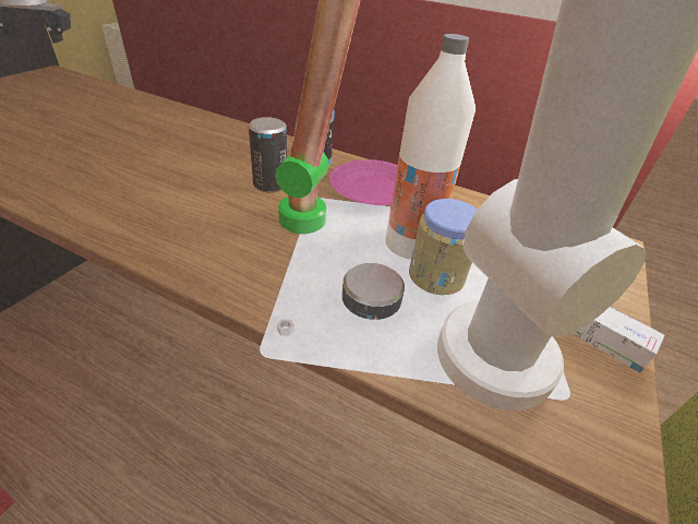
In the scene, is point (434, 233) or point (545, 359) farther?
point (434, 233)

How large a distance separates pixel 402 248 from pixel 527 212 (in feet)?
1.008

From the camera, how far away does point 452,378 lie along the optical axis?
48.2 centimetres

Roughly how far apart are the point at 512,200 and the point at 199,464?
100.5cm

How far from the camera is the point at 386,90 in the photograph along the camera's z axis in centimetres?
108.3

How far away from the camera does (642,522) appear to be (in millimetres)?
392

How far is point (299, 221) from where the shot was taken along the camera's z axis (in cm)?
66.5

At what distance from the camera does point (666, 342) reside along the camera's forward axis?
1471 millimetres

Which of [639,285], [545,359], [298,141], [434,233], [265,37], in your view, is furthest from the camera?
[265,37]

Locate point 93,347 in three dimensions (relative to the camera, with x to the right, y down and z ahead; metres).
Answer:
(-0.790, 0.264, 1.269)

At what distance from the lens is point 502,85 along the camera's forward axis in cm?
95.2

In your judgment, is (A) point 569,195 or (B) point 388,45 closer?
(A) point 569,195

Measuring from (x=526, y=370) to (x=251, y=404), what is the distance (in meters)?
0.893

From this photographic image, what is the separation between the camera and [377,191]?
0.804m

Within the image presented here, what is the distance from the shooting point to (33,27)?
45.34 inches

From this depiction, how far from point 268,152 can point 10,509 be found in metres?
0.996

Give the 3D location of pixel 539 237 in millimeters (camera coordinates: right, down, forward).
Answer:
(163, -21, 352)
